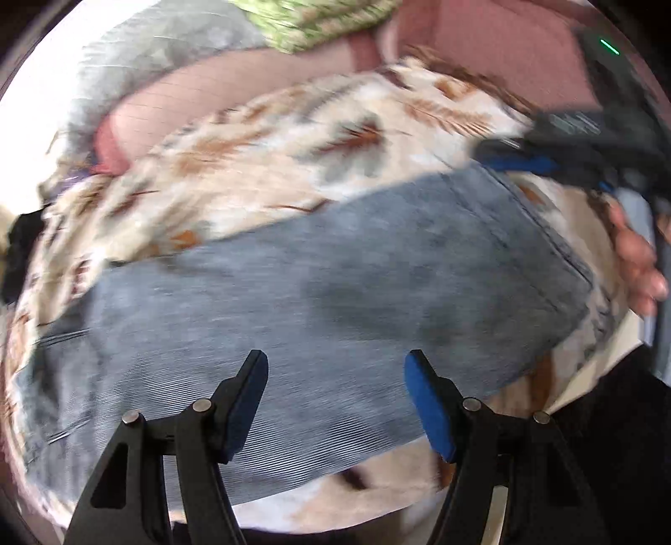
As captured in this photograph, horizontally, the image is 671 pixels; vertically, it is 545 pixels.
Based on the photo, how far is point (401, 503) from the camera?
123mm

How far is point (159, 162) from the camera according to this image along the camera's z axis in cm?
36.8

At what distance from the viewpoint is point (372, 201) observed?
0.202 meters

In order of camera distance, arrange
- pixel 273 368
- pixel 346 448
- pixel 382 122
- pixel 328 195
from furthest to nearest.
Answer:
pixel 382 122, pixel 328 195, pixel 273 368, pixel 346 448

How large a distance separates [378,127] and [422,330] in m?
0.285

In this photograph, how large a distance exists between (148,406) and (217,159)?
33.0 centimetres

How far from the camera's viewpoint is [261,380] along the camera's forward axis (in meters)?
0.099

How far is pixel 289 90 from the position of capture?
449 millimetres

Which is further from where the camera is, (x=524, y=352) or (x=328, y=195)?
(x=328, y=195)

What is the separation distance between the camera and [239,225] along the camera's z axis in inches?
9.30

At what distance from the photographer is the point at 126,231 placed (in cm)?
27.3

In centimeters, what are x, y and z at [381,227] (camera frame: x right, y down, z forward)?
(3.6, -4.6, 19.0)

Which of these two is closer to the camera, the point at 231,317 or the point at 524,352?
the point at 524,352

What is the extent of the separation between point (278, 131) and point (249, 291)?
28.1 cm

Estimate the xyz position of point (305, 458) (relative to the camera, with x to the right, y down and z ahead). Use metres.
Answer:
(-0.016, 0.093, 0.118)

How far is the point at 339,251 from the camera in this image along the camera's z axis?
0.608 ft

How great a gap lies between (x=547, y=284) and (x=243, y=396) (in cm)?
20.5

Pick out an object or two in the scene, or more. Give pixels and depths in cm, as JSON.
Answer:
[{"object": "cream blanket", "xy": [293, 167], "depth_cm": 27.2}]
